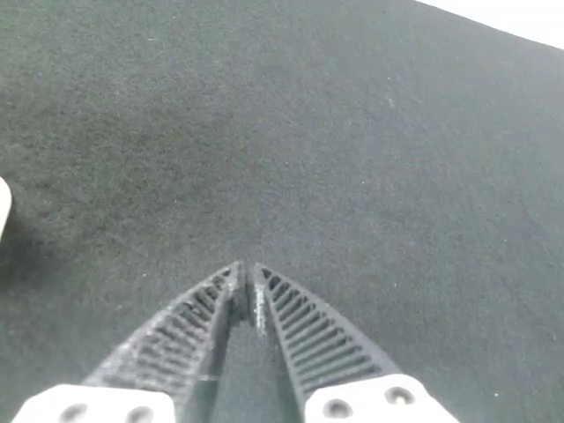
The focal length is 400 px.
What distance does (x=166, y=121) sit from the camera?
0.224m

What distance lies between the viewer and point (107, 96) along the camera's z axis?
21.9cm

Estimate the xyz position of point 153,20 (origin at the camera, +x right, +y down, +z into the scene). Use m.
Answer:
(-0.093, -0.128, 0.268)

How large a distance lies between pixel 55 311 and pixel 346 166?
0.176 metres

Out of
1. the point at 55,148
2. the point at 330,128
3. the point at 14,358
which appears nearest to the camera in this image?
the point at 14,358

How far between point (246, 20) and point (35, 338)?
0.250m

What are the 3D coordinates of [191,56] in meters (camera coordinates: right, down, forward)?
(-0.065, -0.100, 0.258)

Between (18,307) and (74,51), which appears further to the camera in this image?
(74,51)

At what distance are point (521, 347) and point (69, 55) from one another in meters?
0.311

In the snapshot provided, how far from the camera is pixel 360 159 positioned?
0.265 metres

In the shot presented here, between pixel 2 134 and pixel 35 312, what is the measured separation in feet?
0.295

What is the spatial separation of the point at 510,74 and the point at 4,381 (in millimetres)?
436

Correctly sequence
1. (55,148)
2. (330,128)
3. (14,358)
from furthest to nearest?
(330,128), (55,148), (14,358)

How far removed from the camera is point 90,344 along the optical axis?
0.155 meters

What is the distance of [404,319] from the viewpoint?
0.215 m

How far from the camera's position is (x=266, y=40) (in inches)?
11.52

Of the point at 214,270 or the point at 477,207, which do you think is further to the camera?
the point at 477,207

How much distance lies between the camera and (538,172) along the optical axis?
322 mm

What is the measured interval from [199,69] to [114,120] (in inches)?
2.75

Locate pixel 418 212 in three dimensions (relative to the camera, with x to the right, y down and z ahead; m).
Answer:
(0.082, 0.001, 0.260)

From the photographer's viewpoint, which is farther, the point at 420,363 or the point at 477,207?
the point at 477,207

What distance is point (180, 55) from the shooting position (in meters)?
0.256

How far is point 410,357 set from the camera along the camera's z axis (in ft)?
0.672
